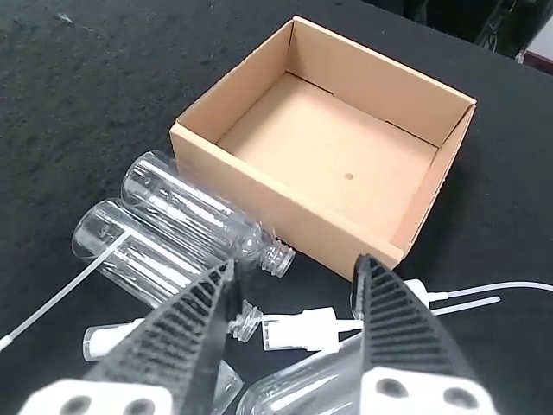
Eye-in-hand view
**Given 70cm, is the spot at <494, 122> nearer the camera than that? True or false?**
true

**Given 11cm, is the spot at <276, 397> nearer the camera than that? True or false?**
false

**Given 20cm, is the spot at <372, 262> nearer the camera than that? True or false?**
true

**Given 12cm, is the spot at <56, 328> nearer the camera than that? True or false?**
false

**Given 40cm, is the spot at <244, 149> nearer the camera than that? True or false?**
true

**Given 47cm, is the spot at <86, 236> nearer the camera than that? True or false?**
true

